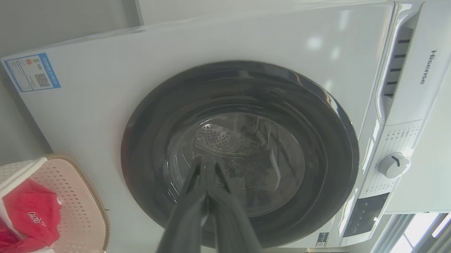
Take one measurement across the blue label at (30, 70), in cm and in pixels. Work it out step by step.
Real size ≈ 7.2 cm
Opposite edges: (28, 55), (34, 90)
Size in the image = √((34 − 28)² + (90 − 55)²) = 36 px
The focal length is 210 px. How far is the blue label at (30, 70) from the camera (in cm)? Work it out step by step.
Distance from the camera = focal length × real size / size in the image = 210 × 7.2 / 36 = 42.0 cm
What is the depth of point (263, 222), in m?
0.541
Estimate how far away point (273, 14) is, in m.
0.312
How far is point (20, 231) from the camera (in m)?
0.388
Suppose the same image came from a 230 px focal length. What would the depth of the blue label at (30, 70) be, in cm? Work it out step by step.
Distance from the camera = focal length × real size / size in the image = 230 × 7.2 / 36 = 46.0 cm
